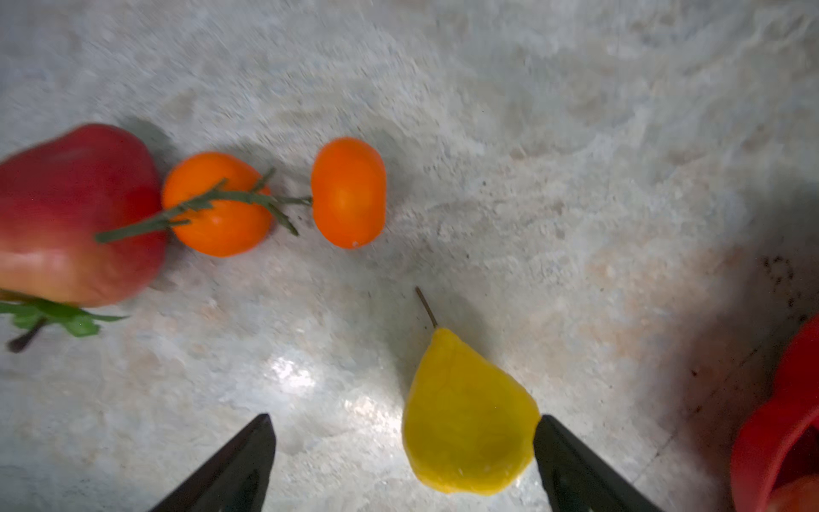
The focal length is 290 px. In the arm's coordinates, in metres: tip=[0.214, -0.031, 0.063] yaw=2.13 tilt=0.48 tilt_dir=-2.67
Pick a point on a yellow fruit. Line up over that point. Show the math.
Yellow fruit: pixel (465, 416)
Where the gripper would land: (396, 368)
Gap right in the picture ≈ 0.024 m
Gap up in the picture ≈ -0.002 m
Picture right, in the arm's axes = (cos(yaw), sin(yaw)) = (cos(2.13), sin(2.13)) = (-0.531, 0.848)
Picture up, in the arm's axes = (-sin(yaw), cos(yaw)) = (-0.848, -0.531)
Move = gap right × picture right + gap up × picture up = 0.024 × (-0.531, 0.848) + (-0.002) × (-0.848, -0.531) = (-0.011, 0.021) m
Target = tip + move = (0.214, -0.031) + (-0.011, 0.021) = (0.203, -0.010) m
Length of the move = √((-0.011)² + 0.021²) = 0.024 m
Lined up before moving (within 0.02 m)? 0.024 ≥ 0.02, so no
